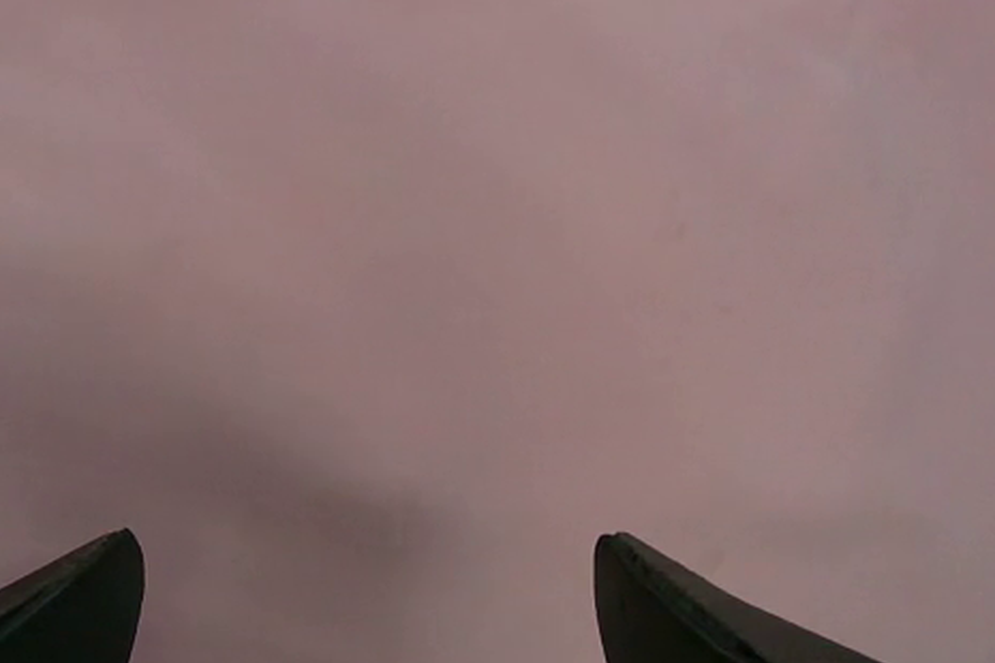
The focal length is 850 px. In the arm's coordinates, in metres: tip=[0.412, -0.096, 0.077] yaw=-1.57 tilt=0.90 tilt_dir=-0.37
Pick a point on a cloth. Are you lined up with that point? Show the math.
Cloth: at (371, 266)
Where the gripper would land if lowered vertically: (280, 509)
Offset right in the picture ≈ 0.022 m
Offset up in the picture ≈ 0.059 m
Picture right, in the arm's axes = (cos(yaw), sin(yaw)) = (cos(-1.57), sin(-1.57)) = (0.001, -1.000)
Picture up, in the arm's axes = (-sin(yaw), cos(yaw)) = (1.000, 0.001)
Move = offset right · picture right + offset up · picture up = 0.022 · (0.001, -1.000) + 0.059 · (1.000, 0.001) = (0.059, -0.022) m
New position = tip + move = (0.412, -0.096) + (0.059, -0.022) = (0.471, -0.118) m
Distance to move = √(0.059² + (-0.022)²) = 0.063 m
Lined up (within 0.02 m)? 0.063 ≥ 0.02, so no
